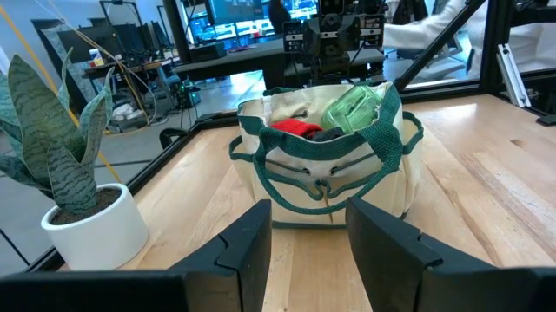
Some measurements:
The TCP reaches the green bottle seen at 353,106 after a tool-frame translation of 6.8 cm right, 0.5 cm up and 20.8 cm forward.
